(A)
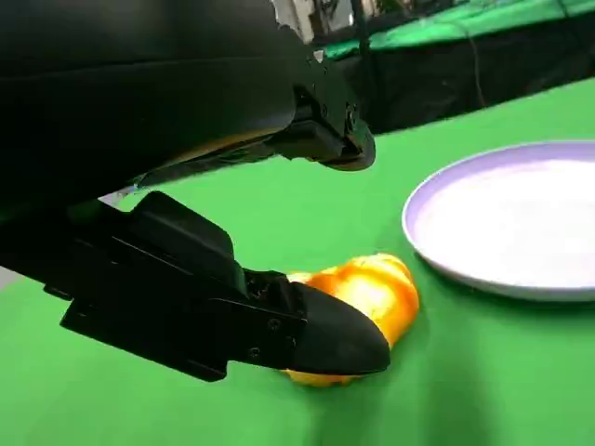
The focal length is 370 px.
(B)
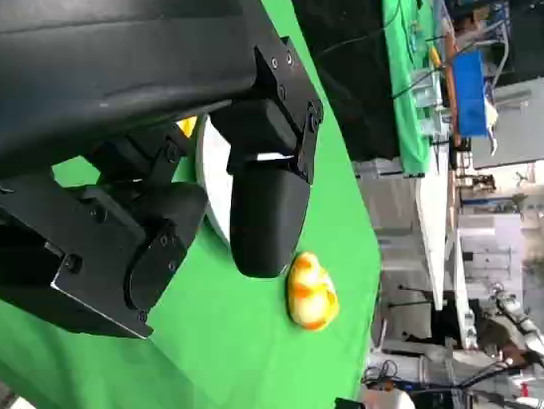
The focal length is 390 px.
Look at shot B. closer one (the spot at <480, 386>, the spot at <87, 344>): the spot at <87, 344>
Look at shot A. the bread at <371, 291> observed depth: 20.4 cm
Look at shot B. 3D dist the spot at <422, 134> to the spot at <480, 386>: 204.1 cm
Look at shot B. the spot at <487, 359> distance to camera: 242.5 cm
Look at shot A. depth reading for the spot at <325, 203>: 42.7 cm
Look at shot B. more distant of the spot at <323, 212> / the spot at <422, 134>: the spot at <422, 134>
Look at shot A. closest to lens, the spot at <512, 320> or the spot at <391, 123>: the spot at <512, 320>
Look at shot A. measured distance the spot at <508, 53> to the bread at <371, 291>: 82.1 cm
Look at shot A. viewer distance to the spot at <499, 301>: 22.2 cm
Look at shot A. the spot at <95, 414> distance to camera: 24.8 cm
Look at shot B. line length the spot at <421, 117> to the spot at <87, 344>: 105.7 cm
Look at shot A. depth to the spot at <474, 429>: 16.4 cm
